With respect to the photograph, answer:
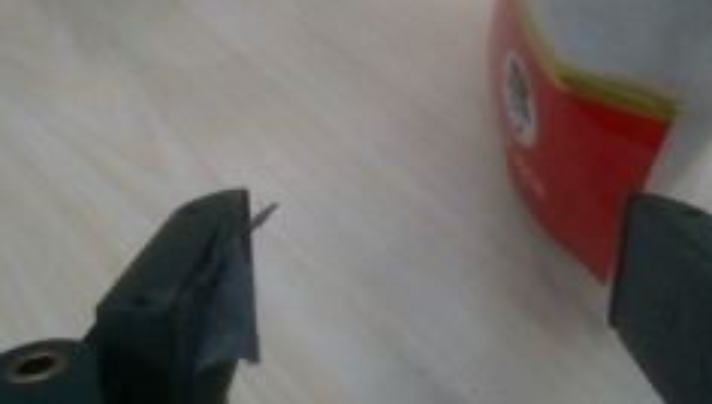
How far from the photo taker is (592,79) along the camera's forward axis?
0.375 ft

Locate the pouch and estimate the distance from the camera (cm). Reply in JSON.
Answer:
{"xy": [626, 25], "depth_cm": 10.3}

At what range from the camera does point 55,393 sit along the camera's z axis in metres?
0.062

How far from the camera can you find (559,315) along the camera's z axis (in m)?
0.159

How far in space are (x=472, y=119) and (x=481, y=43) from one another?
3.4 centimetres

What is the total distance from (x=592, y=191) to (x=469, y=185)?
52 millimetres

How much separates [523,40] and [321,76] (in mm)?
91

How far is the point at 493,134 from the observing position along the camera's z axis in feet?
0.634

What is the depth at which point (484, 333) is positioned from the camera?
0.157 m

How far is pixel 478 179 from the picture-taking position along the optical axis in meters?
0.184

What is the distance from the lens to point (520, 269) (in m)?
0.167

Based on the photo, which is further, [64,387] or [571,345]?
[571,345]

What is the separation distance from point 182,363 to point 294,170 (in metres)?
0.122

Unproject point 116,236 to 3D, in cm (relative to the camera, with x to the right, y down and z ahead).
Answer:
(-6.4, 0.9, 17.6)

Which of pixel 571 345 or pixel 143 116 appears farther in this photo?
pixel 143 116

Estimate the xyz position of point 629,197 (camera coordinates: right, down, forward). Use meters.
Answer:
(0.046, -0.001, 0.109)

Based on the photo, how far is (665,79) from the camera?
0.344 ft
